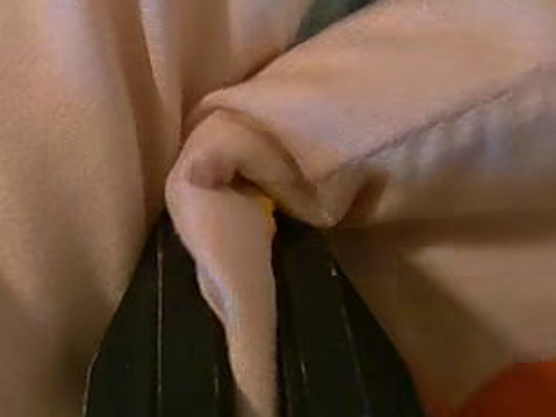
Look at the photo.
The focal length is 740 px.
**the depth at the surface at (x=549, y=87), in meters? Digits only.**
0.085

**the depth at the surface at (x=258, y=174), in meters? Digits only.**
0.082

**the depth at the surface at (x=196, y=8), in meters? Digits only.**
0.089

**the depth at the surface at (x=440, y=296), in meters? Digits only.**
0.098

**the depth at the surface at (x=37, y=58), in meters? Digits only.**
0.087

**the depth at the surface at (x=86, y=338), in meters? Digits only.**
0.081

